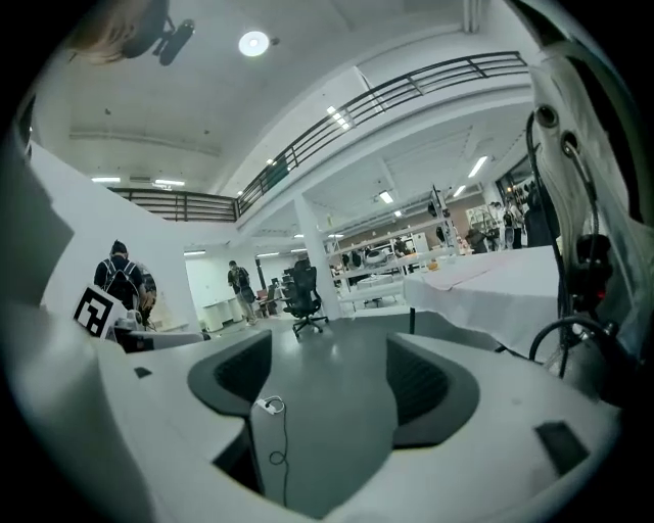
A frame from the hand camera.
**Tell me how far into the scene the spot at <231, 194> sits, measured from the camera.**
It's 172.4 inches away.

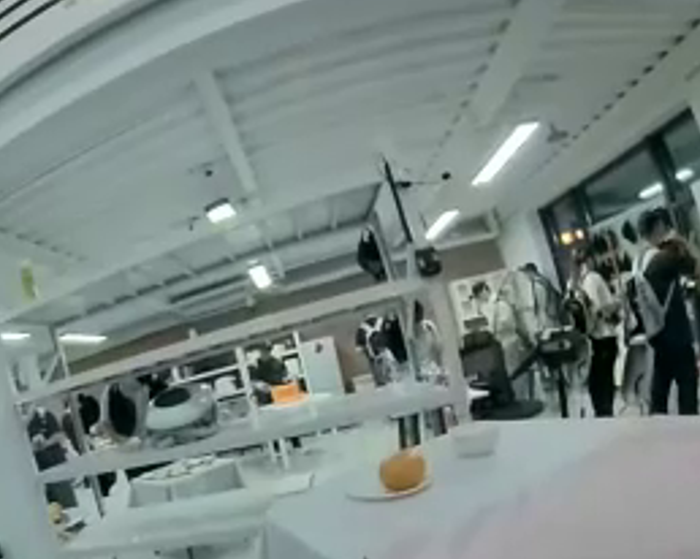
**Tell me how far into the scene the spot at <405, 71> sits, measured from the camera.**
It's 118.6 inches away.

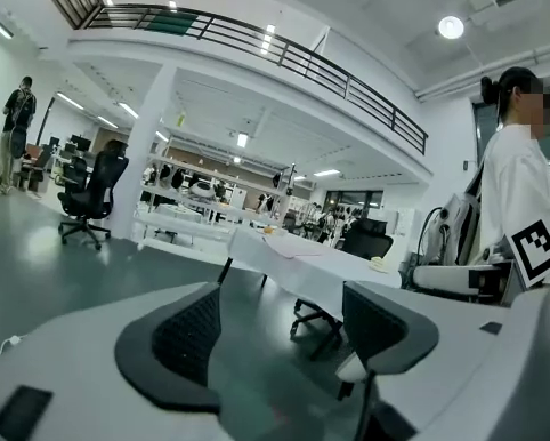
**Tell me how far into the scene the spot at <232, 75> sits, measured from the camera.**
It's 71.7 inches away.

